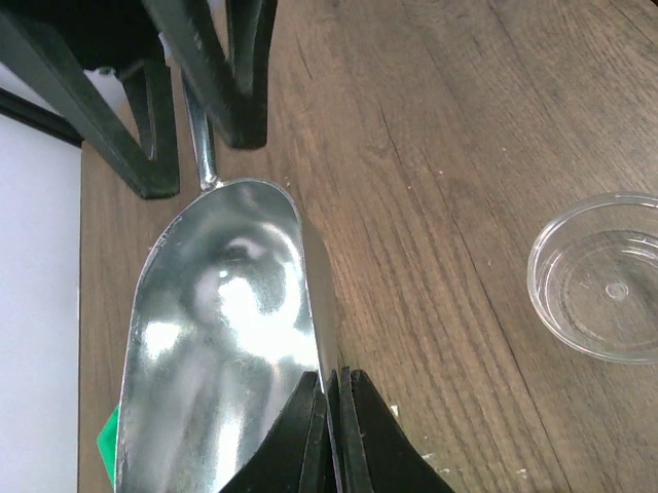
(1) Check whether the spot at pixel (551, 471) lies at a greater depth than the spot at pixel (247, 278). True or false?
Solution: true
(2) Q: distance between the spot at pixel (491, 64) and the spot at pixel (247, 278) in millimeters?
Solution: 293 millimeters
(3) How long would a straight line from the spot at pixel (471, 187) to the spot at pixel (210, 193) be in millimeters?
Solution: 231 millimeters
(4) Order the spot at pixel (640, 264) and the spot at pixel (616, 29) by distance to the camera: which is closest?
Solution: the spot at pixel (640, 264)
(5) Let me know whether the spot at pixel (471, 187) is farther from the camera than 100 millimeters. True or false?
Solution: true
